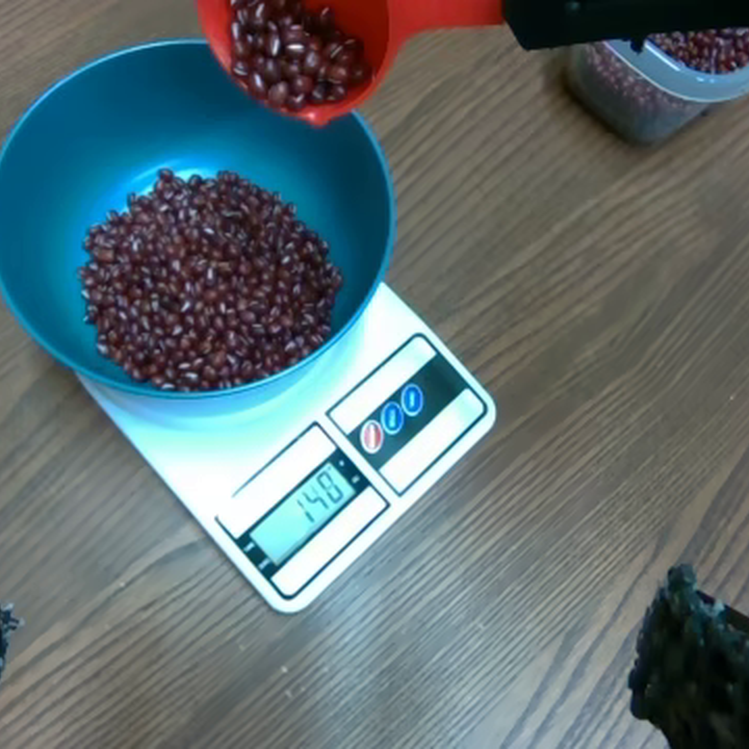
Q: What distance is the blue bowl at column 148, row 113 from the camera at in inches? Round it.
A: Looks like 13 inches.
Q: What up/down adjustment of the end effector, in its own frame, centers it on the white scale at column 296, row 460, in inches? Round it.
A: You'd move 4 inches down.
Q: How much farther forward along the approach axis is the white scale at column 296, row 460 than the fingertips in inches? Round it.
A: Around 8 inches forward.
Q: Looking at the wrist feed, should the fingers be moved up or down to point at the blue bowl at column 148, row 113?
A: Up, in the camera frame.
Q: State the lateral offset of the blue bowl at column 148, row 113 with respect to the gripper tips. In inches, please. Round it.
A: 4 inches to the left, more or less.
